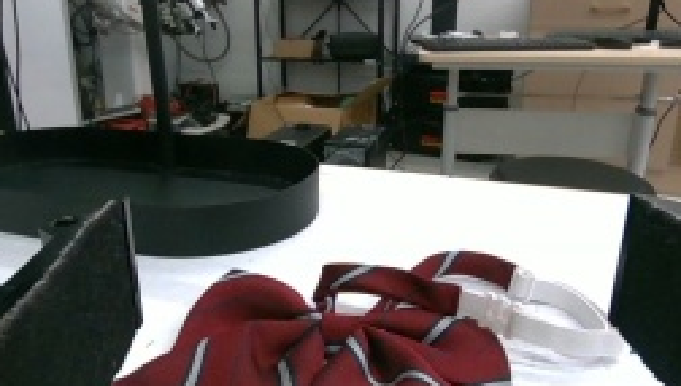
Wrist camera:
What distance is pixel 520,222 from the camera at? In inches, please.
Roughly 14.7 inches
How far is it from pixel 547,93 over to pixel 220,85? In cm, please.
Roughly 207.5 centimeters
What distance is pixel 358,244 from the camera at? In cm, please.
Roughly 34.0 centimeters
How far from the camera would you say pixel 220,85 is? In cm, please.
Roughly 374.7 centimeters
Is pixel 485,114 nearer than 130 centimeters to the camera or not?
No
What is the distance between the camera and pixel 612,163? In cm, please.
Roughly 200.4 centimeters
